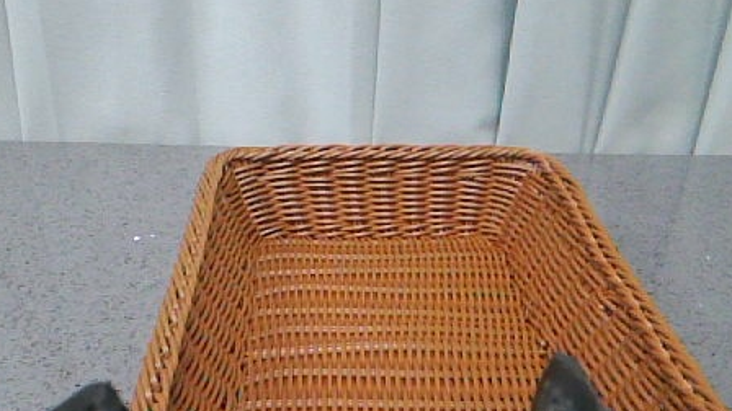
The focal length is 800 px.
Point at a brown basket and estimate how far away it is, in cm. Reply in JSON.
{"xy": [370, 307], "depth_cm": 49.5}
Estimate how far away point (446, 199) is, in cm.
56.7
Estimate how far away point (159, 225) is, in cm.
59.9
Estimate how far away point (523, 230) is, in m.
0.54
